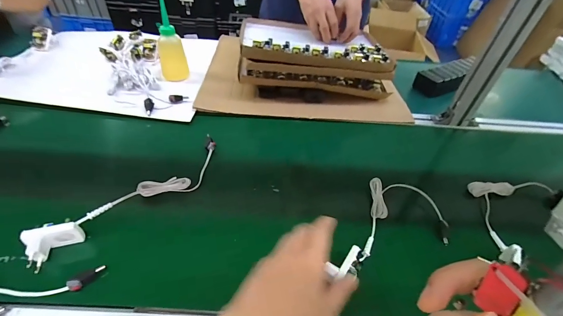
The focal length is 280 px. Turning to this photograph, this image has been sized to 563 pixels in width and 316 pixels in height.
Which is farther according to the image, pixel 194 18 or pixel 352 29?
pixel 194 18

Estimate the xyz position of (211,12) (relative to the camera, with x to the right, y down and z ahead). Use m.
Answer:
(-0.597, -1.238, 2.378)

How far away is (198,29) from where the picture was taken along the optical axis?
8.038 ft

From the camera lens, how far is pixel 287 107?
0.659 meters

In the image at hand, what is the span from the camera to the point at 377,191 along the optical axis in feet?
1.549

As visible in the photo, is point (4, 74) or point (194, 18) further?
point (194, 18)

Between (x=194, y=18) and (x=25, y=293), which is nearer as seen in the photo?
(x=25, y=293)

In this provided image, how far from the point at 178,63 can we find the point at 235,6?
1962mm

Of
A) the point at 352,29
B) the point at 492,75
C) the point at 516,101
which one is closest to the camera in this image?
the point at 492,75

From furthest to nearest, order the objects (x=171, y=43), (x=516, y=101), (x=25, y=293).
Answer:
(x=516, y=101)
(x=171, y=43)
(x=25, y=293)

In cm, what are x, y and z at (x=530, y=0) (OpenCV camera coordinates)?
(41.5, -26.3, 46.6)

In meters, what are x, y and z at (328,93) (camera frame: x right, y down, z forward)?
(0.116, -0.158, 0.682)

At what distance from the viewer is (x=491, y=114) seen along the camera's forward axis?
1177 millimetres

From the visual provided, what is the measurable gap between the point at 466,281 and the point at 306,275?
0.148m

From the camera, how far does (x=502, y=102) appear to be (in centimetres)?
111.2

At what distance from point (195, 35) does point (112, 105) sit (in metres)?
2.135

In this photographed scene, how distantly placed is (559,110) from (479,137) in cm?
52.9

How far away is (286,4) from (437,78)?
0.490m

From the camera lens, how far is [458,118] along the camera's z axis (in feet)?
2.074

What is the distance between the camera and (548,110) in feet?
3.019

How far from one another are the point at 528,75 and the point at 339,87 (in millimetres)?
781

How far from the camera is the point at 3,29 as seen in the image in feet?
2.598

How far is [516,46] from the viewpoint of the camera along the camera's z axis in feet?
1.692
